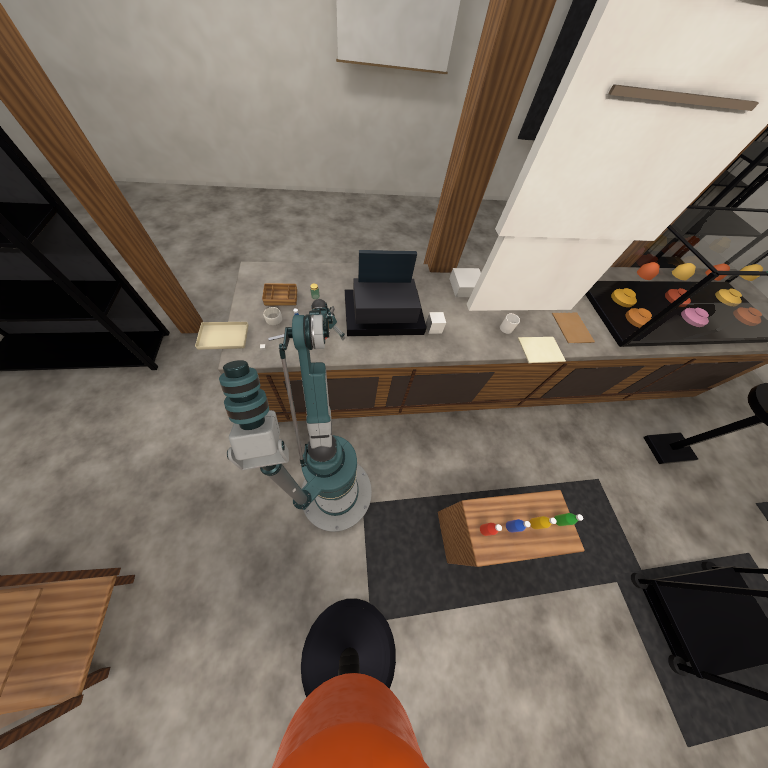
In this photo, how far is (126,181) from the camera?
420.2 cm

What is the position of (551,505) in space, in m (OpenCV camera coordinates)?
(1.086, 0.787, 1.846)

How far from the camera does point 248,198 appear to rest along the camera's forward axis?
4295 millimetres

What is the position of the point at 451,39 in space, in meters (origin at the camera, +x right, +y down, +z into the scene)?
(0.768, -3.918, 3.240)

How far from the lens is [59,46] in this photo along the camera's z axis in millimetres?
3091

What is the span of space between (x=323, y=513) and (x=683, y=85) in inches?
100.55

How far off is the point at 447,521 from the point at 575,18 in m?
5.572

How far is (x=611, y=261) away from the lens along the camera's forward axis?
1100 mm

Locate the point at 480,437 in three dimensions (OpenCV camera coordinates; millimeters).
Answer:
(912, 506, 2692)

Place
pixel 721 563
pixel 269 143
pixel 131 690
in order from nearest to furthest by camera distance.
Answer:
pixel 131 690 < pixel 721 563 < pixel 269 143

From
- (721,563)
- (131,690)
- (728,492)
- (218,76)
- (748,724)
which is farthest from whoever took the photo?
(218,76)

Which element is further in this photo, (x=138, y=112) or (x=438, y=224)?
(x=138, y=112)

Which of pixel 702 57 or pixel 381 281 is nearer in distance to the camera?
pixel 702 57

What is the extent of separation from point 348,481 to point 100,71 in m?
5.428

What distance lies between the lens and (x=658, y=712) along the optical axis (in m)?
1.840

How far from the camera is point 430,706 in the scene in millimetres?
1749

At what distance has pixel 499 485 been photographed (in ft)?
8.137

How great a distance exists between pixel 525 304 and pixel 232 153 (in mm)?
4916

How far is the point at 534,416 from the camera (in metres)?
2.868

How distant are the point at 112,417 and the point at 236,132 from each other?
3.977 meters

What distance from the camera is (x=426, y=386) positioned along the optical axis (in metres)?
2.265

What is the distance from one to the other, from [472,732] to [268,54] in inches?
252.09

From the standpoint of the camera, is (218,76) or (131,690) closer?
(131,690)
